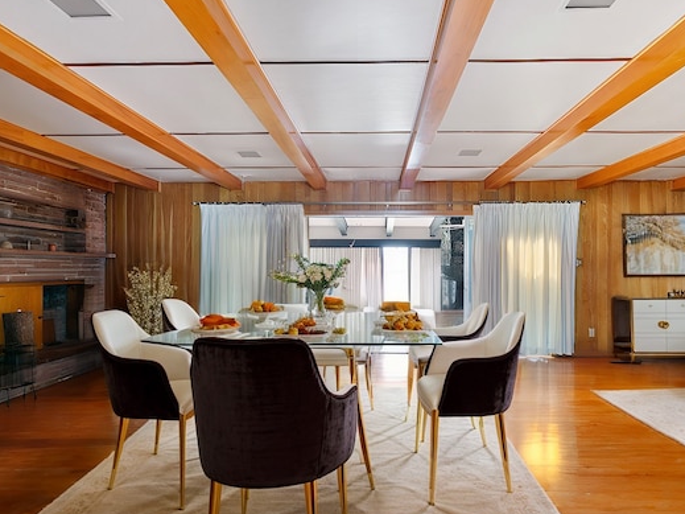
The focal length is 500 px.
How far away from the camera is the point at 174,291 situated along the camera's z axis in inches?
248

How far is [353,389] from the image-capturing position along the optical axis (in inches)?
81.4

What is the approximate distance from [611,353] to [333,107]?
4919mm

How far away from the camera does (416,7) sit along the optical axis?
2116 millimetres

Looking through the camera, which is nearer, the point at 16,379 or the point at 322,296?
the point at 322,296

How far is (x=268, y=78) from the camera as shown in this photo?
9.65ft

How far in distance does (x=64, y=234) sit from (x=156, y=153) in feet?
6.07

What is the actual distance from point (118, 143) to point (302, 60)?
249cm

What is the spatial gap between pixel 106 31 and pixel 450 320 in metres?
8.23

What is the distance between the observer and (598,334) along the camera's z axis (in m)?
6.20

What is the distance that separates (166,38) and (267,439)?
1900 mm

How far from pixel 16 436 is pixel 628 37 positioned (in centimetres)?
434

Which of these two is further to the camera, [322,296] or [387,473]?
[322,296]

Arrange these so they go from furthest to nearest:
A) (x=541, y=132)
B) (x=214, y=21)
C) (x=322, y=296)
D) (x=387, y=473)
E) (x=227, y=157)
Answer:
(x=227, y=157), (x=541, y=132), (x=322, y=296), (x=387, y=473), (x=214, y=21)

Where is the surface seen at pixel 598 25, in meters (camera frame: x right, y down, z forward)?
(1.16, -1.04, 2.26)

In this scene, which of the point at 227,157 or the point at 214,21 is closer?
the point at 214,21

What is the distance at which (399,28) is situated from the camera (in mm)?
2297

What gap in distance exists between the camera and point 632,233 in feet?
20.3

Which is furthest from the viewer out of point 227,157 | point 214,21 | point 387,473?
point 227,157

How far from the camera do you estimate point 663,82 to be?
9.77 ft

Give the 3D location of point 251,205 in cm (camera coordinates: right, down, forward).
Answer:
(-113, -64, 631)

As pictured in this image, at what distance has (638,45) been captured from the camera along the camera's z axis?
2.46 metres

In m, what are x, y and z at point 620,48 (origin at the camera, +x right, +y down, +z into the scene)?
(1.39, -1.04, 2.49)
